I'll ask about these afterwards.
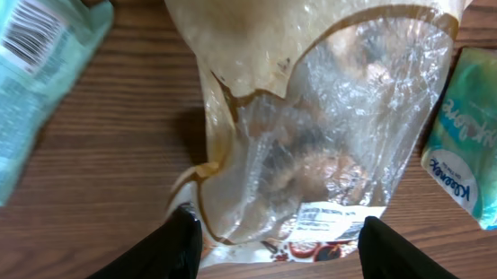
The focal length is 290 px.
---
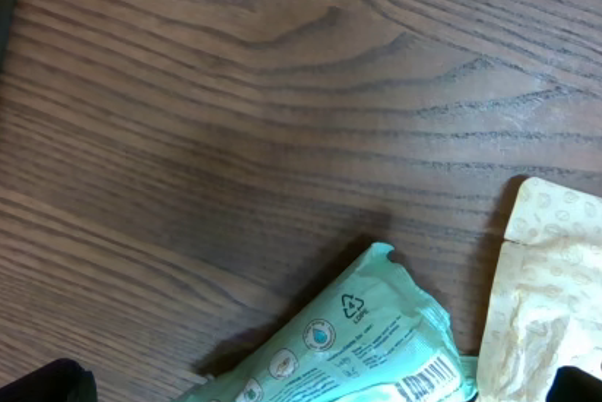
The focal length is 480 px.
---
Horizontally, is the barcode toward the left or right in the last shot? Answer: right
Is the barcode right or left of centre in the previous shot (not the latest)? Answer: left
